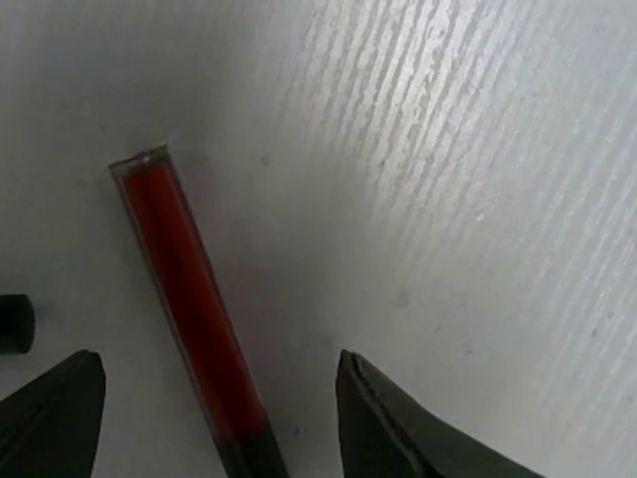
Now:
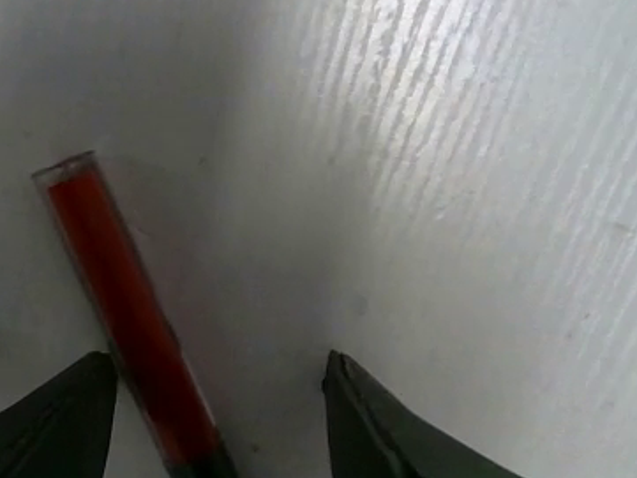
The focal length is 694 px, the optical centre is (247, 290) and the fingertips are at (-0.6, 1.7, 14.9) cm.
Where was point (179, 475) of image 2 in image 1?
[227, 452]
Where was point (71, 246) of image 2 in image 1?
[140, 230]
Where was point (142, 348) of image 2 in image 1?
[198, 328]
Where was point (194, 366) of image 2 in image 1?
[244, 348]
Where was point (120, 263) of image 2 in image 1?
[185, 248]
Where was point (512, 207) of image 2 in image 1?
[547, 211]
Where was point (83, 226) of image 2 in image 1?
[154, 213]
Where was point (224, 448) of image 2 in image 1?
[270, 428]
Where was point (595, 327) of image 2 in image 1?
[618, 326]
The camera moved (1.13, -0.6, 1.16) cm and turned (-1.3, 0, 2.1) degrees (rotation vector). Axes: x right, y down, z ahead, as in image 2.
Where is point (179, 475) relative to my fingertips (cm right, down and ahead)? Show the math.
In image 1: (227, 452)
Lens distortion: small
With the camera's turn undone = (227, 452) rotated by (1.3, 0, -2.1) degrees = (233, 436)
Parallax in x = 233 - 179 = 54 px
Pixels from centre = 233 - 247 = -14 px
Depth = (focal length × move right - pixels from centre × move ahead) / parallax = (694 × 1.13 - (-14) × 1.16) / 54 = (784.22 - (-16.24)) / 54 = 800.46 / 54 = 14.8 cm
Right of the camera = (x - centre x) × depth / focal length = (179 - 247) × 14.8 / 694 = -1.5 cm
Down from the camera = (y - centre y) × depth / focal length = (475 - 290) × 14.8 / 694 = 3.9 cm
Offset = (right, down, depth) - fingertips = (-1.5, 3.9, 14.8) - (-0.6, 1.7, 14.9) = (-0.9, 2.2, -0.1) cm
Would the fingertips close on that exact spot? maybe
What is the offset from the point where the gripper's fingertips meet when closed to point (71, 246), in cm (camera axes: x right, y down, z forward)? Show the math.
In image 1: (140, 230)
Lens distortion: small
With the camera's turn undone = (140, 230) rotated by (1.3, 0, -2.1) degrees = (137, 218)
Parallax in x = 137 - 71 = 66 px
Pixels from centre = 137 - 247 = -110 px
Depth = (focal length × move right - pixels from centre × move ahead) / parallax = (694 × 1.13 - (-110) × 1.16) / 66 = (784.22 - (-127.6)) / 66 = 911.82 / 66 = 13.8 cm
Right of the camera = (x - centre x) × depth / focal length = (71 - 247) × 13.8 / 694 = -3.5 cm
Down from the camera = (y - centre y) × depth / focal length = (246 - 290) × 13.8 / 694 = -0.9 cm
Offset = (right, down, depth) - fingertips = (-3.5, -0.9, 13.8) - (-0.6, 1.7, 14.9) = (-2.9, -2.6, -1.1) cm
Would the fingertips close on that exact spot? no
